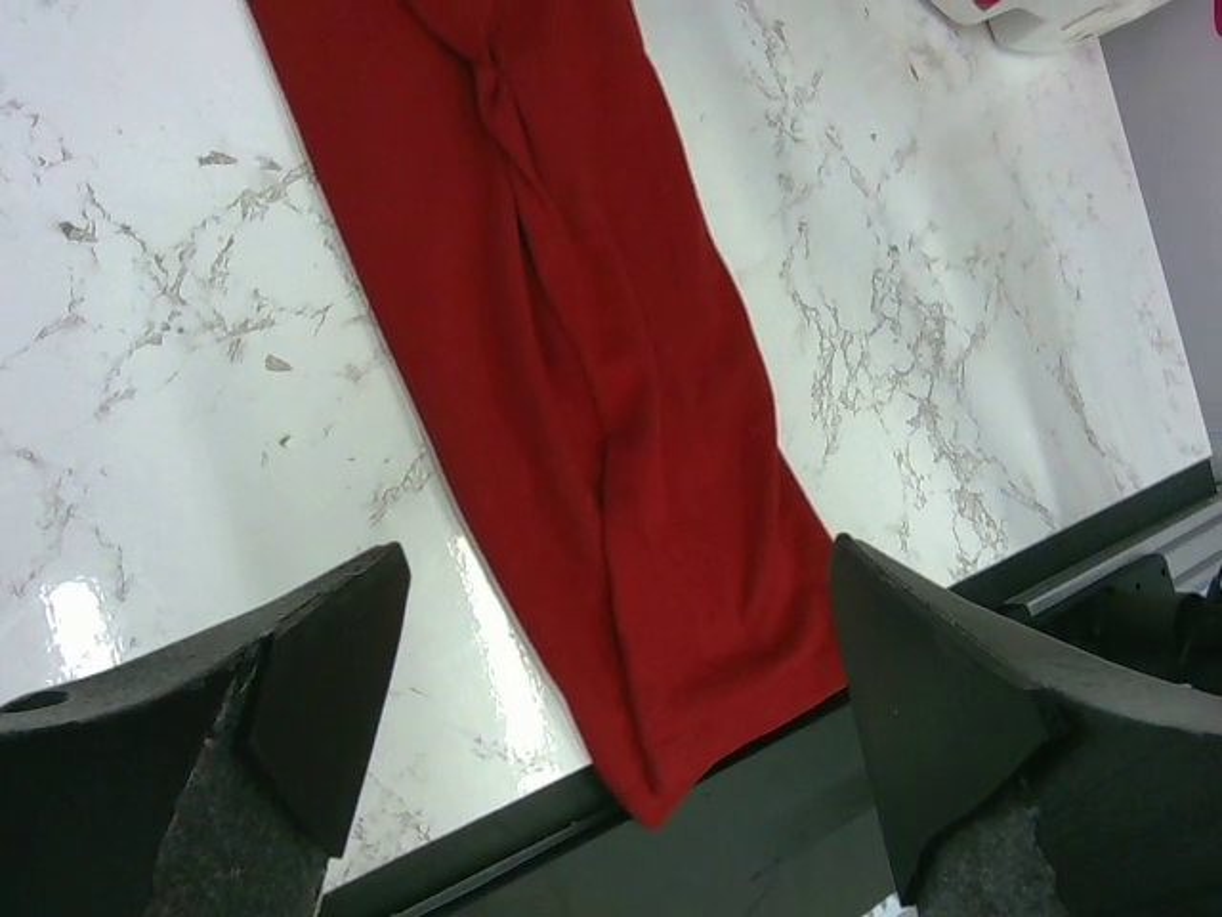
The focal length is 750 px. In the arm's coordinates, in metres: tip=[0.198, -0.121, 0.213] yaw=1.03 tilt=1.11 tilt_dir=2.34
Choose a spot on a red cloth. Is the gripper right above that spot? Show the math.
Red cloth: at (493, 148)
Spot straight below the gripper: (405, 576)
Offset right in the image ≈ 0.032 m
Offset up in the image ≈ 0.211 m
Image right, in the arm's axes = (cos(yaw), sin(yaw)) = (cos(1.03), sin(1.03)) = (0.515, 0.857)
Image up, in the arm's axes = (-sin(yaw), cos(yaw)) = (-0.857, 0.515)
Move = offset right × image right + offset up × image up = 0.032 × (0.515, 0.857) + 0.211 × (-0.857, 0.515) = (-0.164, 0.136) m
New position = tip + move = (0.198, -0.121) + (-0.164, 0.136) = (0.034, 0.015) m
Distance to move = √((-0.164)² + 0.136²) = 0.213 m
Lined up (within 0.02 m)? 0.213 ≥ 0.02, so no
